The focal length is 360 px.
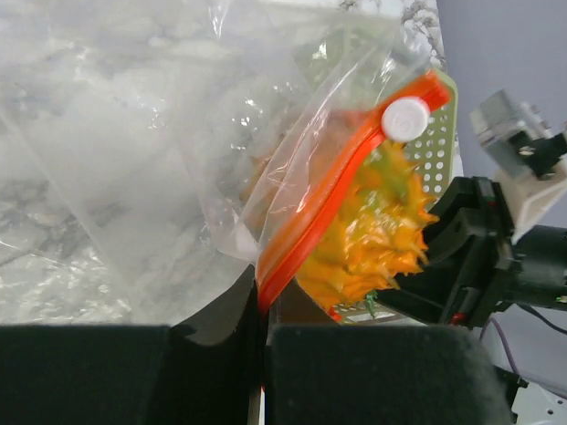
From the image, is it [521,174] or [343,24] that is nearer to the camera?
[521,174]

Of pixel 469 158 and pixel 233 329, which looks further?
pixel 469 158

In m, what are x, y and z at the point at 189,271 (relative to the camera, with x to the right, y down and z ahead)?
(-0.084, 0.052, 0.318)

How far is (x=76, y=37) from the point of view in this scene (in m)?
0.258

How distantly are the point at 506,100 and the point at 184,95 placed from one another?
0.241m

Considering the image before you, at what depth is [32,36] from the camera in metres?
0.242

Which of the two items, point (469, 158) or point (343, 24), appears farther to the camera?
point (469, 158)

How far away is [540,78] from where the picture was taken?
1.782ft

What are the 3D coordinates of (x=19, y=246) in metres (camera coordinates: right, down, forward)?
(-0.179, 0.023, 0.241)

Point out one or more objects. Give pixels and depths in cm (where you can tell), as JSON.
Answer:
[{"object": "white slider", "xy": [406, 119]}, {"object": "zip-top bag", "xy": [128, 177], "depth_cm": 28.4}]

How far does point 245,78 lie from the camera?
0.348 m

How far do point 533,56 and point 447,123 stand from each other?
0.241m

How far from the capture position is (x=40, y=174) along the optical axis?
24.7 cm

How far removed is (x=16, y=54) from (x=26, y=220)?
110 mm

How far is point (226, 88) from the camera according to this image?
13.21 inches

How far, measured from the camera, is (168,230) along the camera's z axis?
30.6 centimetres

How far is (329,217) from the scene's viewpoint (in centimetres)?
10.5

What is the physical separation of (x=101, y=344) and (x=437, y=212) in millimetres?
249
